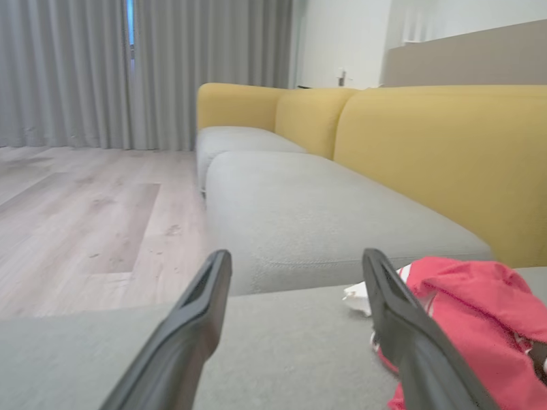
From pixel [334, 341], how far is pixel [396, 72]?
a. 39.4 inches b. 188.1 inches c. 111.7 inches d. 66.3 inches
d.
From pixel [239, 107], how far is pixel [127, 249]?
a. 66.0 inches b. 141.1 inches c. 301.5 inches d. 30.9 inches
a.
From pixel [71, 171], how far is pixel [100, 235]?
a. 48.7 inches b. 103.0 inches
a.
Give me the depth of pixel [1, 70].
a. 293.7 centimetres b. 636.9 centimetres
a.
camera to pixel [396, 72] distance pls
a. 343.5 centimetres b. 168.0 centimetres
b.
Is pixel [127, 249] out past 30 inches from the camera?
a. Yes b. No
a.
